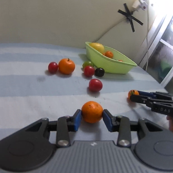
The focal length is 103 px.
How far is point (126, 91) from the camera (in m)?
0.293
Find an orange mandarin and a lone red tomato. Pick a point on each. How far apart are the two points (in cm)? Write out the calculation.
Orange mandarin: at (92, 112), depth ~ 13.9 cm
Lone red tomato: at (95, 85), depth ~ 22.1 cm
Offset in the image plane ~ 4.0 cm
Depth offset = 22.1 - 13.9 = 8.2 cm
Distance = sqrt(offset in the image plane**2 + depth offset**2) = sqrt(4.0**2 + 8.2**2) = 9.1 cm
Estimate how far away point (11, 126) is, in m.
0.103
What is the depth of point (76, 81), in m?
0.239
